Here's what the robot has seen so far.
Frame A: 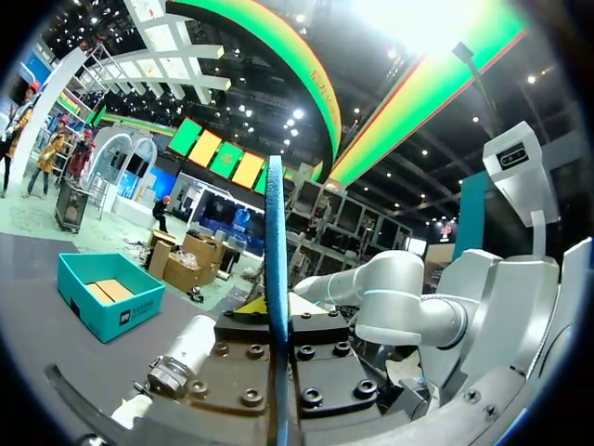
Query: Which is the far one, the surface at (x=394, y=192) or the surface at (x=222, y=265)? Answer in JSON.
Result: {"value": "surface at (x=394, y=192)"}
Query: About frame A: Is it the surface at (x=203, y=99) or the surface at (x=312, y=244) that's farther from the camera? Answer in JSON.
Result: {"value": "surface at (x=203, y=99)"}
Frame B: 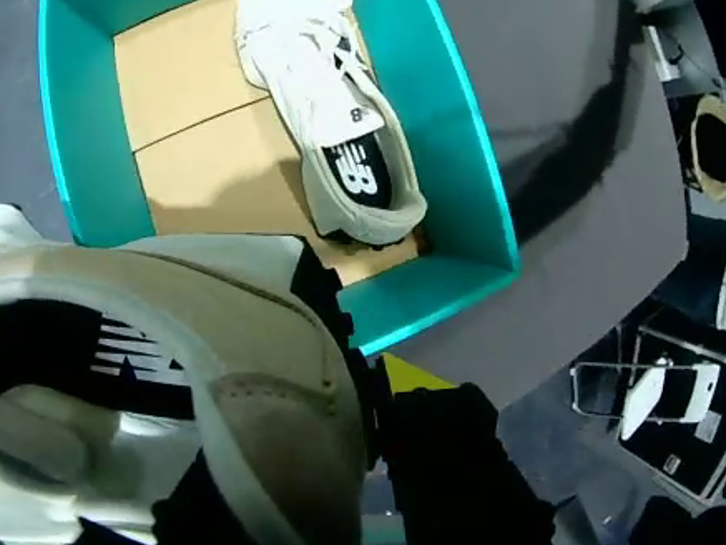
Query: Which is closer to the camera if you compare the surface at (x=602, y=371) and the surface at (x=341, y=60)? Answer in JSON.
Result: {"value": "surface at (x=341, y=60)"}
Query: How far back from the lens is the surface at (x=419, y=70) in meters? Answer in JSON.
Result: {"value_m": 0.26}
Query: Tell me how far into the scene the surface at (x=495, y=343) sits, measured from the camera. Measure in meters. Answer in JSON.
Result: {"value_m": 0.45}
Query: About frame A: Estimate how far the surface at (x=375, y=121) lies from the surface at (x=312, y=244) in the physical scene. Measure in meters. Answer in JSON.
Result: {"value_m": 3.48}
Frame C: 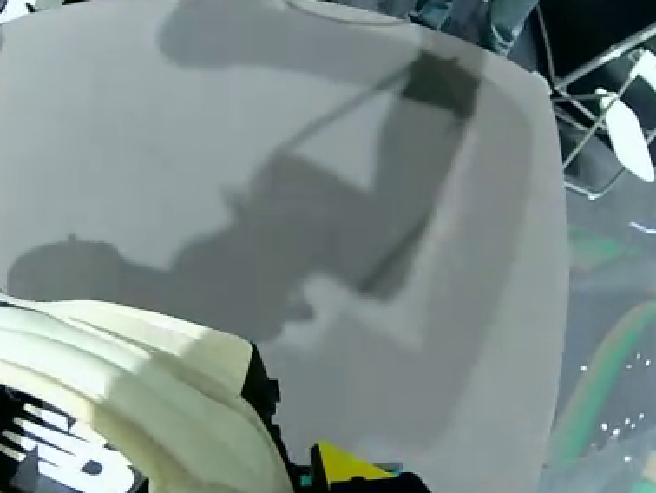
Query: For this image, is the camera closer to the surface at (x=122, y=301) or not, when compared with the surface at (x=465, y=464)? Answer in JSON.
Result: {"value": true}
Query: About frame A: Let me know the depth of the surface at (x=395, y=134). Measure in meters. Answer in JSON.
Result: {"value_m": 3.79}
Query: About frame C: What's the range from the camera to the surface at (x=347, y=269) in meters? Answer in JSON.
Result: {"value_m": 0.40}
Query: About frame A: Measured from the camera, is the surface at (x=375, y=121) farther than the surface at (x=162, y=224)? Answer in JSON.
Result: {"value": false}
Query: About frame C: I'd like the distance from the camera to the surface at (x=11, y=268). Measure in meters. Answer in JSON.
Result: {"value_m": 0.31}
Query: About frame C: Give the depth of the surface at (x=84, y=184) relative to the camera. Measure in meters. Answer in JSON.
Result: {"value_m": 0.34}
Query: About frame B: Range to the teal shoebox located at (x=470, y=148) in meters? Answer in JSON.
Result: {"value_m": 0.24}
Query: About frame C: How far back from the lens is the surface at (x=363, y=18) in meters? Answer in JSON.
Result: {"value_m": 0.46}
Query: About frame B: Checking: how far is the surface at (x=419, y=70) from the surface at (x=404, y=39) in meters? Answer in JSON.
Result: {"value_m": 0.03}
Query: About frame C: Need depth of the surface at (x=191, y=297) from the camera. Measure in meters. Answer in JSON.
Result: {"value_m": 0.36}
